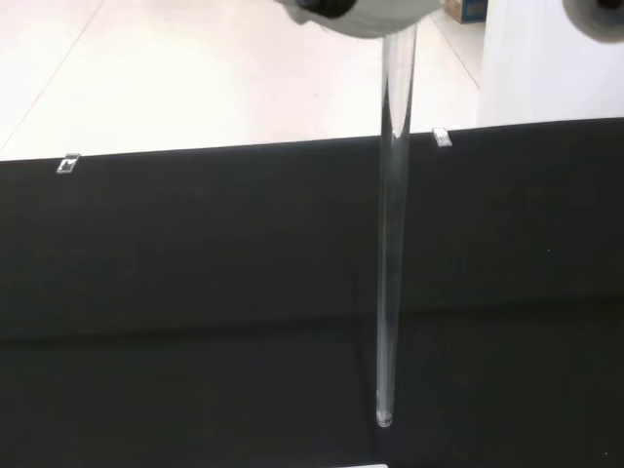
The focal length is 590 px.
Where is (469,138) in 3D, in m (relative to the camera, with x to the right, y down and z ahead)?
(0.213, -0.132, 0.823)

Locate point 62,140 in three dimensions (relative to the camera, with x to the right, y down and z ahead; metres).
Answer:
(-1.062, -0.398, 2.535)

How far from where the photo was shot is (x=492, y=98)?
1505 mm

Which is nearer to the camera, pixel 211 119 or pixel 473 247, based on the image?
pixel 473 247

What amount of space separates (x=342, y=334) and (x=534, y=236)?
25.2 cm

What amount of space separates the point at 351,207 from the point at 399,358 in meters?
0.235

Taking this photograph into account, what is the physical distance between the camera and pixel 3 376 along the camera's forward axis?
524mm

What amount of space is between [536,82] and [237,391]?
3.410 ft

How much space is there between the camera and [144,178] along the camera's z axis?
30.57 inches

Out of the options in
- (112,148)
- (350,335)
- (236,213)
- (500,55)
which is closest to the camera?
(350,335)

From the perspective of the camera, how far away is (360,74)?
9.686ft

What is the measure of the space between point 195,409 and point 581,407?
307mm

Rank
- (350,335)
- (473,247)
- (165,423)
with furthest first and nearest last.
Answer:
(473,247) → (350,335) → (165,423)

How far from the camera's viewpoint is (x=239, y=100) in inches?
108.93

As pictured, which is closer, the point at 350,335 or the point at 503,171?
the point at 350,335

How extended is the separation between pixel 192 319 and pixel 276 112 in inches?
85.98

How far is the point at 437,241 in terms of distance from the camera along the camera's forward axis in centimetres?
64.7

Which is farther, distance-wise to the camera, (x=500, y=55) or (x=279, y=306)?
(x=500, y=55)

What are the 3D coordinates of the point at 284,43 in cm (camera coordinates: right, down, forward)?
(-17.0, -107.1, 333.6)

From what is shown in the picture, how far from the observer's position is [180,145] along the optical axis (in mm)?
2453

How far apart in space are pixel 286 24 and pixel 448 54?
1.025m

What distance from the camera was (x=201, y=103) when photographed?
9.042 feet

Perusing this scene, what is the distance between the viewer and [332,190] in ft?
2.415
